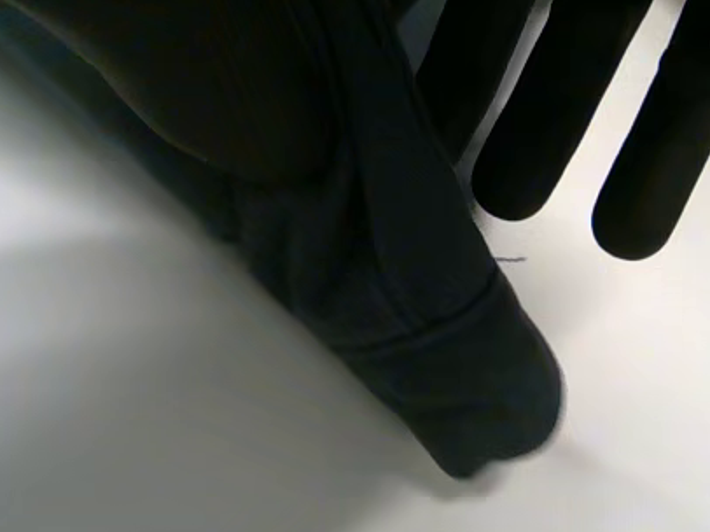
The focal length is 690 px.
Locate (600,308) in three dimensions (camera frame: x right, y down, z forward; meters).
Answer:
(0.082, 0.014, 0.223)

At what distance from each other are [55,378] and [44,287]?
19 mm

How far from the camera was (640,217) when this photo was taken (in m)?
0.120

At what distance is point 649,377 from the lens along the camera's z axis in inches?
8.41

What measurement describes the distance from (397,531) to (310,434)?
0.026 meters

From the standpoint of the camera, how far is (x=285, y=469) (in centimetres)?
13.9

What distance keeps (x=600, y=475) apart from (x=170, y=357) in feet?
0.370

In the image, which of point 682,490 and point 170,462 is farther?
point 682,490

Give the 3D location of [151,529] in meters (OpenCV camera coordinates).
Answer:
(-0.034, 0.045, 0.122)

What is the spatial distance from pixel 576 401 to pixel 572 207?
92 millimetres

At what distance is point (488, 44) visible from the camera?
0.129 m

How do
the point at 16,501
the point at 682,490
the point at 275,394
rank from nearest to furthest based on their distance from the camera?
the point at 16,501
the point at 275,394
the point at 682,490

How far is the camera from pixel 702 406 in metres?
0.218

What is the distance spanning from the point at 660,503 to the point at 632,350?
53 mm

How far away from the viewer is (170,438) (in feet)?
0.435

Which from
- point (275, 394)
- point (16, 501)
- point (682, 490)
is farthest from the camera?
point (682, 490)

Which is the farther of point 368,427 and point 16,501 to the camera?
point 368,427

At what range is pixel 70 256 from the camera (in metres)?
0.145

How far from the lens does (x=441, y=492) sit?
0.151m

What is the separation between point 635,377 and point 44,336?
0.166m

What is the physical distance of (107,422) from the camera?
12.9cm

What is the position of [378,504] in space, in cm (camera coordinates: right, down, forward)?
(0.5, 4.9, 14.3)

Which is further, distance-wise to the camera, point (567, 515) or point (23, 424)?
point (567, 515)
